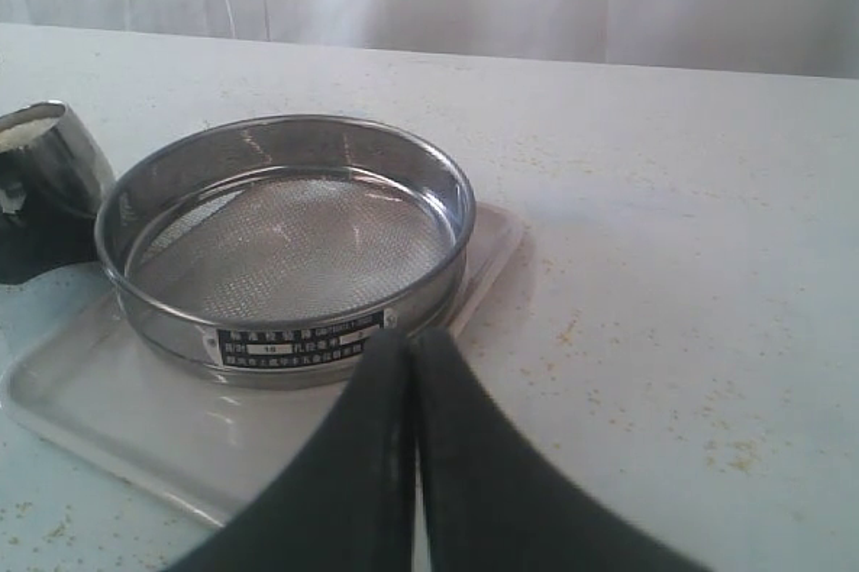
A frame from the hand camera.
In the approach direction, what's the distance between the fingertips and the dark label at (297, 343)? Around 17.6 cm forward.
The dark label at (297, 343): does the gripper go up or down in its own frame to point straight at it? Move the gripper down.
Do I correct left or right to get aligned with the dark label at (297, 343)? For the dark label at (297, 343), it's left.
